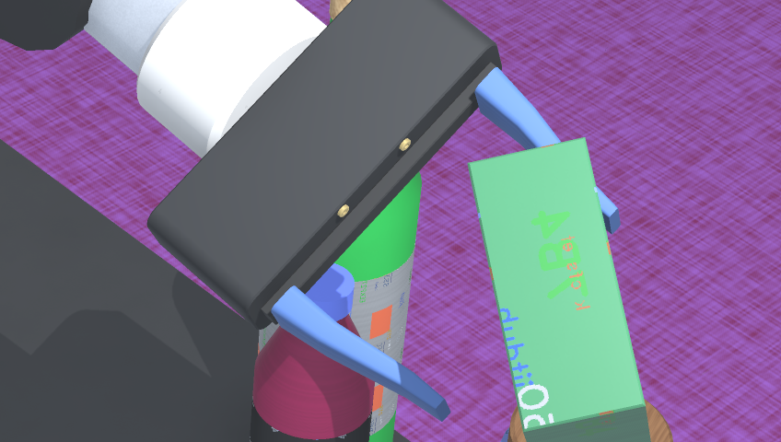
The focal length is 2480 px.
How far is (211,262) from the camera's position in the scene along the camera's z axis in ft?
3.002

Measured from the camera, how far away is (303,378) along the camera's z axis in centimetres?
118.3

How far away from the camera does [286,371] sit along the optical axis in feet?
3.889

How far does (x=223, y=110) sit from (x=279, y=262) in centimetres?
6.1

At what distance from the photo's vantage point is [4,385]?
4.500 feet

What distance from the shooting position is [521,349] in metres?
0.816

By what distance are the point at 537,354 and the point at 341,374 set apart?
379 mm

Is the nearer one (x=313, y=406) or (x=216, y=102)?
(x=216, y=102)

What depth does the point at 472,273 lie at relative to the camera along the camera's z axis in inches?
107.65

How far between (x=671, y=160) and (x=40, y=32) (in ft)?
6.628

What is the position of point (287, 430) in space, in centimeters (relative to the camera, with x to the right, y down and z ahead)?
(-5.0, 10.1, 119.7)

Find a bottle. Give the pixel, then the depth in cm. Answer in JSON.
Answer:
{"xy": [311, 380], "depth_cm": 118.3}

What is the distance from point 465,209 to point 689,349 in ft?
1.057

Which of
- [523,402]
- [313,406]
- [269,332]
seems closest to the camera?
[523,402]

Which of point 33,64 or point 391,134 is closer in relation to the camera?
point 391,134

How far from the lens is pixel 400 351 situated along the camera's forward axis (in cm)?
129.1

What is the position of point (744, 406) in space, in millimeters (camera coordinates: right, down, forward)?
(371, 194, 2599)

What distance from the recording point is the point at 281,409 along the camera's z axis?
119.1 cm
